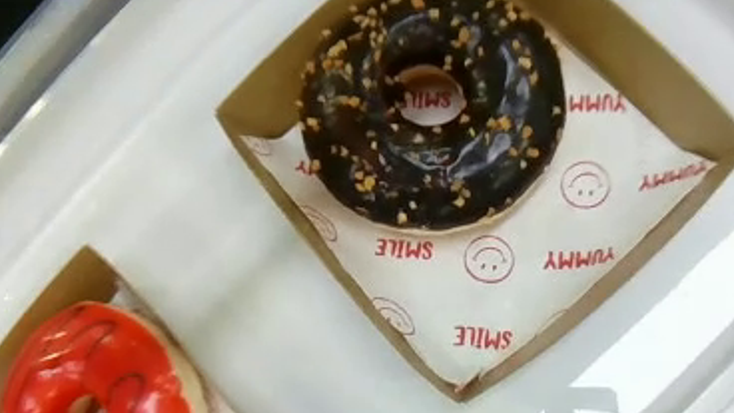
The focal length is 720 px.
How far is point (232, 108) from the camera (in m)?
0.256
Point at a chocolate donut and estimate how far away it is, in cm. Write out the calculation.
Pixel: (403, 172)
Endpoints: (298, 105), (563, 105)
Apparent size = 563 - 298 = 265 px
Actual size ≈ 9.1 cm
Distance = focal length · actual size / apparent size = 720 · 9.1 / 265 = 24.7 cm
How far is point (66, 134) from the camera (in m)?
0.309
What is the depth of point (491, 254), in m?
0.247
